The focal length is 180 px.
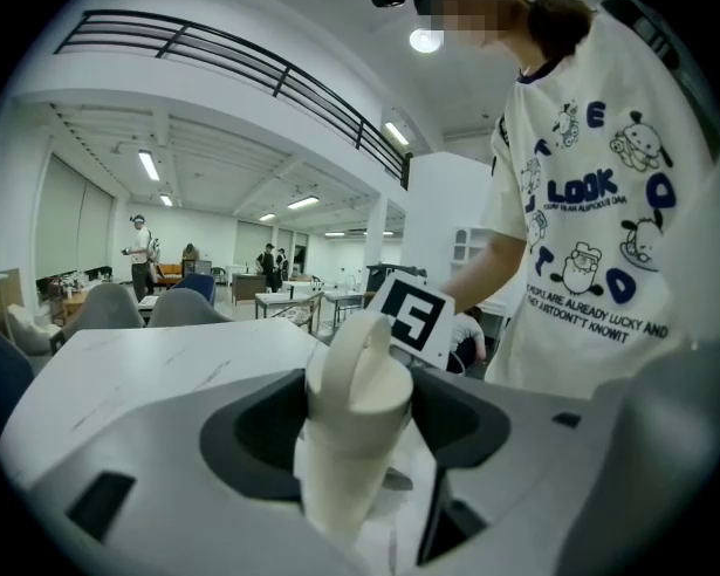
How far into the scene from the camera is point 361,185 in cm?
271.3

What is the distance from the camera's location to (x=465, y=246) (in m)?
2.871

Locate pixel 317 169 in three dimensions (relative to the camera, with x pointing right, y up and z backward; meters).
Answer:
(-0.739, 2.082, -2.684)

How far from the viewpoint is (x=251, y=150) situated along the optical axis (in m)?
1.988

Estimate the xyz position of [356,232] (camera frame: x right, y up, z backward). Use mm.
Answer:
(-110, 1728, -5300)

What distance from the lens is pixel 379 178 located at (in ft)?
9.090

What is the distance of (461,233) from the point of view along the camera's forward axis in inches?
114.45

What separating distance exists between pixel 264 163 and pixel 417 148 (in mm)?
3513

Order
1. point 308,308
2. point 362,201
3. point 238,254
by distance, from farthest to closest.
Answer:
point 238,254, point 362,201, point 308,308

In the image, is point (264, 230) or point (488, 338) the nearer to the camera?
point (488, 338)

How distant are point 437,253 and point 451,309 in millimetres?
3435

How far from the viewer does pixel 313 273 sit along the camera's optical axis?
542.9 centimetres

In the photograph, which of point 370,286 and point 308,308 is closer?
point 308,308

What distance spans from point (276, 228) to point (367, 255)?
3502 mm

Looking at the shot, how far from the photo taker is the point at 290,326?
1.878 feet

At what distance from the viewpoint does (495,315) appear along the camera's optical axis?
2424mm

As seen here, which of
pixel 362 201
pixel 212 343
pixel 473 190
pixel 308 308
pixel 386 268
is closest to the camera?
pixel 212 343

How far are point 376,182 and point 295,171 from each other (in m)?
1.485

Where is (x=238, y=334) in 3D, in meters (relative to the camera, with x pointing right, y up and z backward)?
(-0.352, -0.135, -0.443)

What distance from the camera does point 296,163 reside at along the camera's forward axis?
7.246ft

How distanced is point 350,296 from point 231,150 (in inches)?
119.27

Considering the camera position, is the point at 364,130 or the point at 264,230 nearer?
the point at 364,130

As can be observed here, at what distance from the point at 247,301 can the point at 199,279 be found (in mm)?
3412
